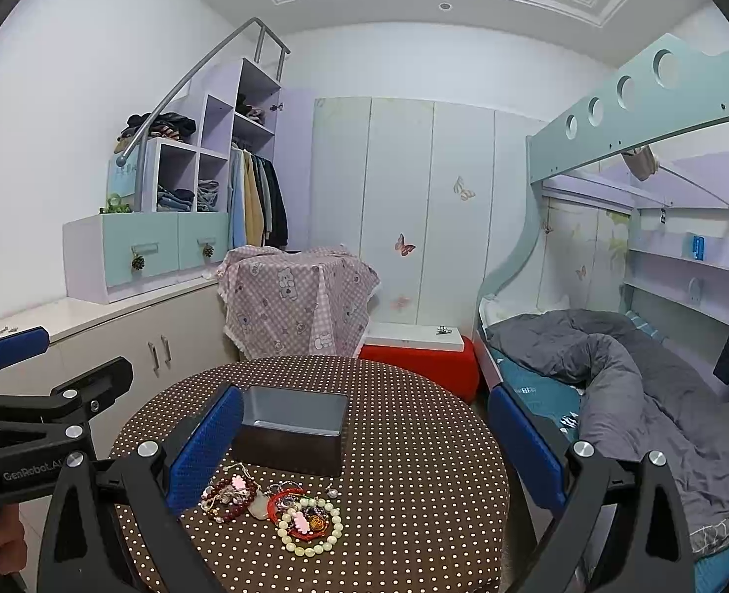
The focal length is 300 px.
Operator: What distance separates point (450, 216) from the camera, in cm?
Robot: It's about 175.0 cm away.
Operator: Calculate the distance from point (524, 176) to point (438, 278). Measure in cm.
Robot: Straight line: 87.6 cm.
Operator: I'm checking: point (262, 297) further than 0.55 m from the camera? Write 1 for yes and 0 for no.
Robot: 1
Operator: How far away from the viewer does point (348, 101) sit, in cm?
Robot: Roughly 167.5 cm.
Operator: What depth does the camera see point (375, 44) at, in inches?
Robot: It's roughly 61.2 in from the lens.
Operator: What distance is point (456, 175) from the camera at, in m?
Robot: Somewhere near 1.690 m.
